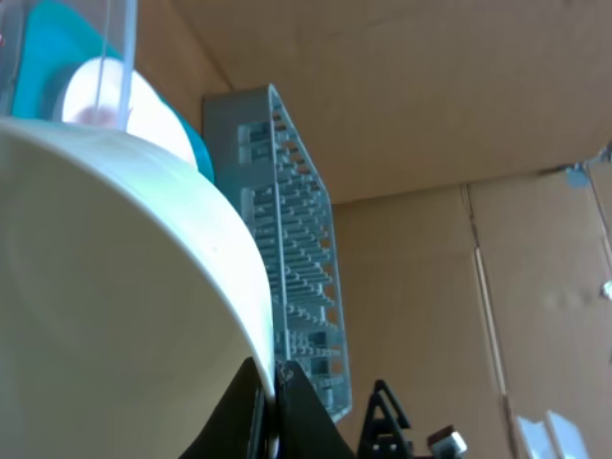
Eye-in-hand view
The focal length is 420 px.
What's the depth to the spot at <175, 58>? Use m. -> 0.528 m
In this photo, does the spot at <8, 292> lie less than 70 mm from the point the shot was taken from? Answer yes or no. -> No
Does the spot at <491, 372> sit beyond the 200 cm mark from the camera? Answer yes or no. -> No
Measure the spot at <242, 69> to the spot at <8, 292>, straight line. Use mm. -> 636 mm
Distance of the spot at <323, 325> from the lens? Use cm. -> 85.0 cm
